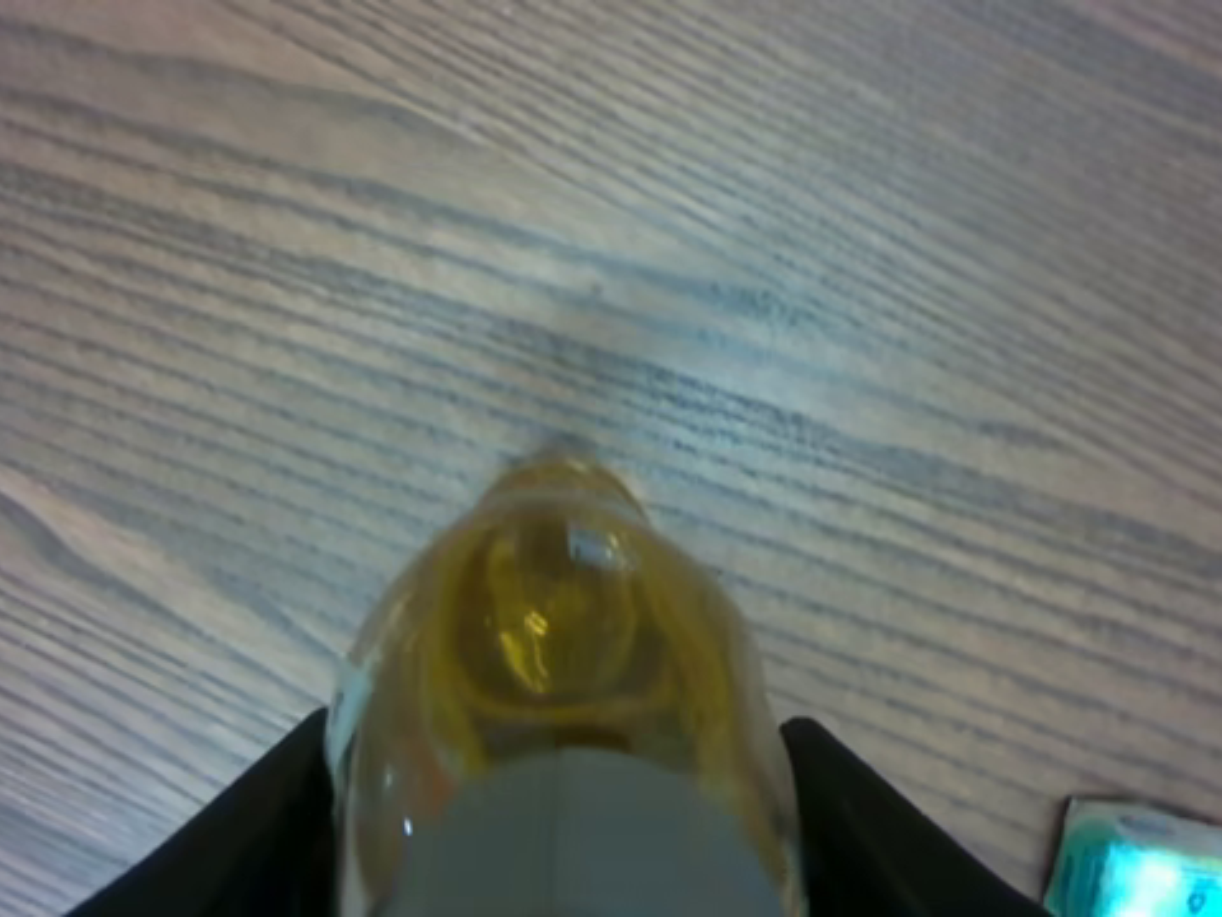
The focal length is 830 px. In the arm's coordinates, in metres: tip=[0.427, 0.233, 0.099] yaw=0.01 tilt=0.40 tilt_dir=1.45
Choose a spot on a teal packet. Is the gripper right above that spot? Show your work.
Teal packet: at (1146, 864)
Going straight down, the gripper lands at: (566, 588)
Error right in the picture ≈ 0.125 m
Error up in the picture ≈ -0.056 m
Picture right, in the arm's axes = (cos(yaw), sin(yaw)) = (cos(0.01), sin(0.01)) = (1.000, 0.010)
Picture up, in the arm's axes = (-sin(yaw), cos(yaw)) = (-0.010, 1.000)
Move = error right * picture right + error up * picture up = 0.125 * (1.000, 0.010) + (-0.056) * (-0.010, 1.000) = (0.126, -0.055) m
Goal = tip + move = (0.427, 0.233) + (0.126, -0.055) = (0.553, 0.178) m
Distance to move = sqrt(0.126^2 + (-0.055)^2) = 0.137 m
Lined up (within 0.02 m)? 0.137 >= 0.02, so no
